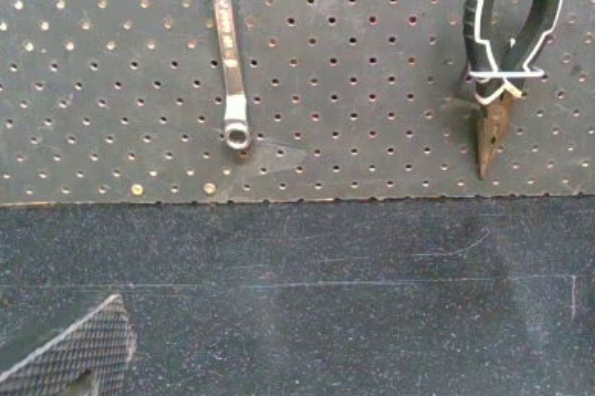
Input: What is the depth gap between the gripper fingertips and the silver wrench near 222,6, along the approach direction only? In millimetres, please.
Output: 229 millimetres ahead.
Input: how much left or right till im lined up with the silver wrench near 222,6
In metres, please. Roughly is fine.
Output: Best guess: 0.10 metres left.
